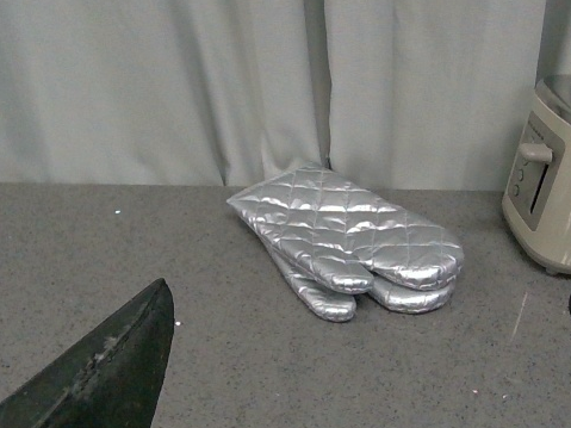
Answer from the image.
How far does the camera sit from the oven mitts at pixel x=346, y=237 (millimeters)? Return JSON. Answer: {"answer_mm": 542}
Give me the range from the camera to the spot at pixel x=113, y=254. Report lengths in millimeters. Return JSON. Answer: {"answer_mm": 574}
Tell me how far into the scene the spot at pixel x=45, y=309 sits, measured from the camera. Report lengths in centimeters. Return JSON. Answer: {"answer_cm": 50.0}
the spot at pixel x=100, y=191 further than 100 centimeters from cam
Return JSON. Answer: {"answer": false}
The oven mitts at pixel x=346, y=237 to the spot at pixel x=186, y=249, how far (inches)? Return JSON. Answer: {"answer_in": 7.5}
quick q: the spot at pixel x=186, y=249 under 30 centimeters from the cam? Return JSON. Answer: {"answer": false}
